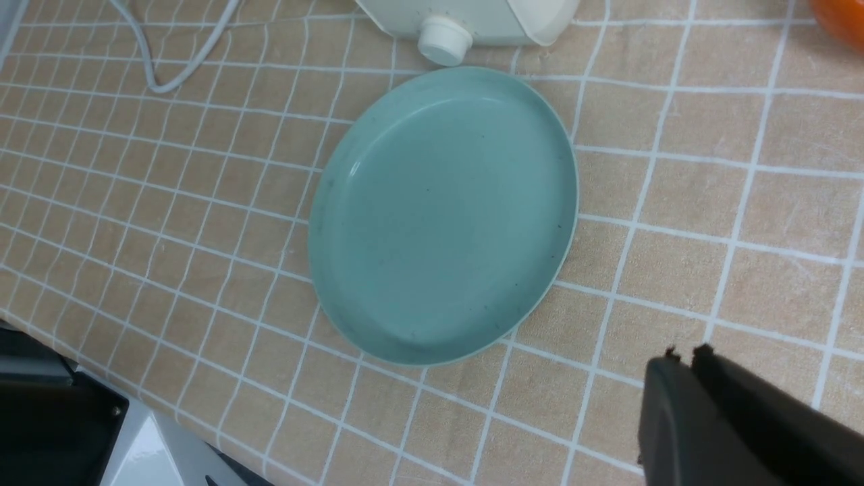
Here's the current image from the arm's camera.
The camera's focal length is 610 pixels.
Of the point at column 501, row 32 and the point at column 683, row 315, the point at column 501, row 32 is higher.
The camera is 31.9 centimetres above the work surface.
